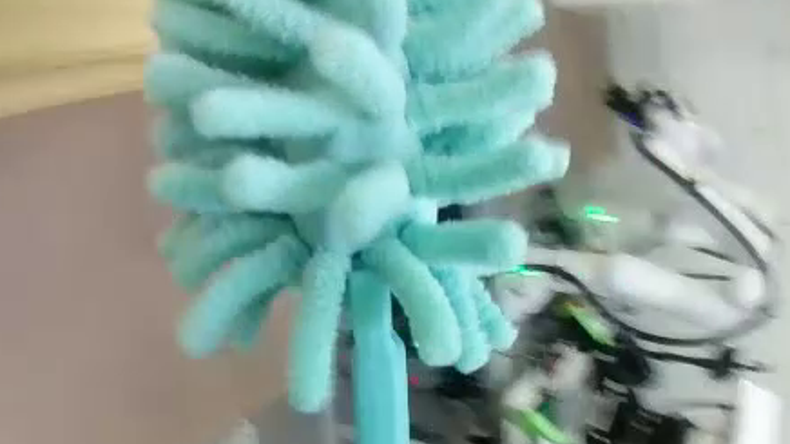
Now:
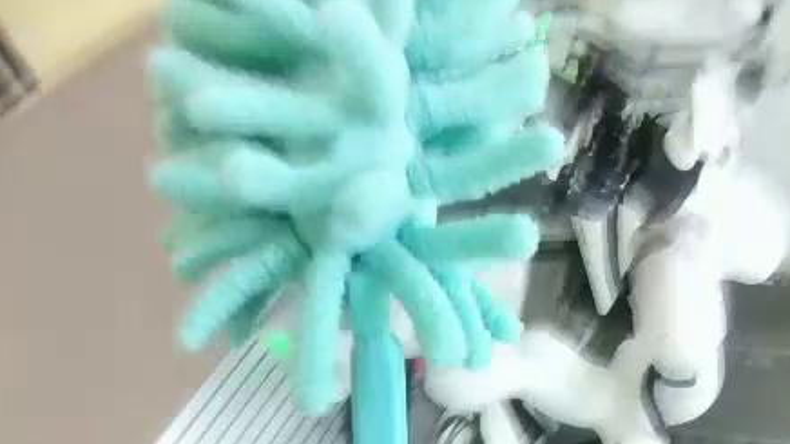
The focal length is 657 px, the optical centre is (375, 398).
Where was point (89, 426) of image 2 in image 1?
out of view
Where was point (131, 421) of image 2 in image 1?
out of view
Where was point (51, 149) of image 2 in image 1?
out of view
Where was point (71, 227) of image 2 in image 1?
out of view
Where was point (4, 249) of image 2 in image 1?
out of view
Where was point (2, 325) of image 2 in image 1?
out of view
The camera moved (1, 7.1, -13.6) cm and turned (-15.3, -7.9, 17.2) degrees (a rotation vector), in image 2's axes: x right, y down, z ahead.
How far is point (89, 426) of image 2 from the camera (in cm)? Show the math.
Match in image 1: out of view, so can't triangulate
Depth by eye ≈ 71.0 cm
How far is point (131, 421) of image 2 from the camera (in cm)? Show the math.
Match in image 1: out of view, so can't triangulate
Depth by eye ≈ 75.4 cm
